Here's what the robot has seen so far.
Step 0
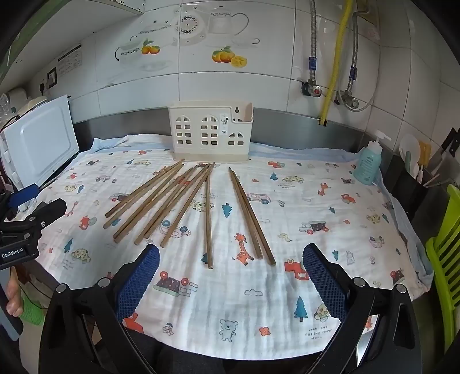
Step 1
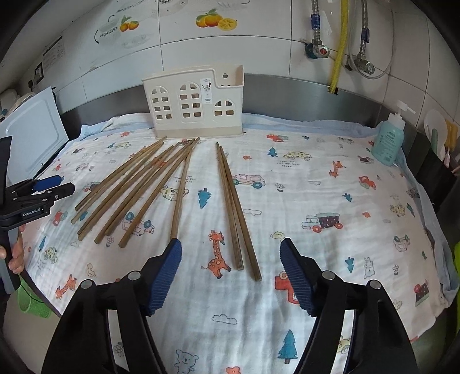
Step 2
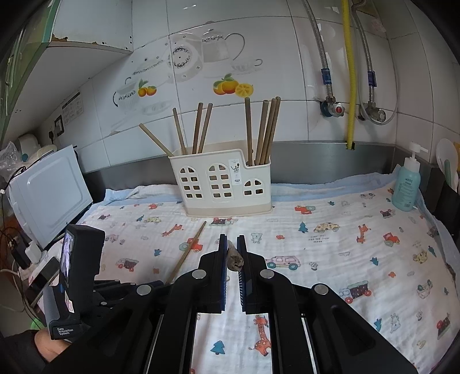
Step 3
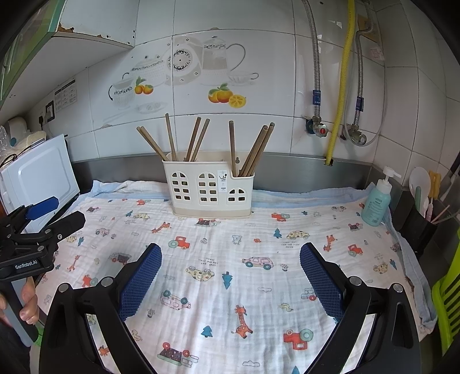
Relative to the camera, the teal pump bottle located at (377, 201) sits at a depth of thirty-four centimetres.
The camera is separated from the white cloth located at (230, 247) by thirty-three centimetres.
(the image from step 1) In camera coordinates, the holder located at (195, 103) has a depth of twenty-nine centimetres.
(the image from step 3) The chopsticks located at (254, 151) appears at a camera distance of twenty-nine centimetres.
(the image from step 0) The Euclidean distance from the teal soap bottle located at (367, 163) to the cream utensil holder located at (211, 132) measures forty-two centimetres.
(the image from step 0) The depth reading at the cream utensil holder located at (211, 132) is thirty-eight centimetres.
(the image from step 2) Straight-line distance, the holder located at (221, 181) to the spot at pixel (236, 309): twenty-two centimetres.
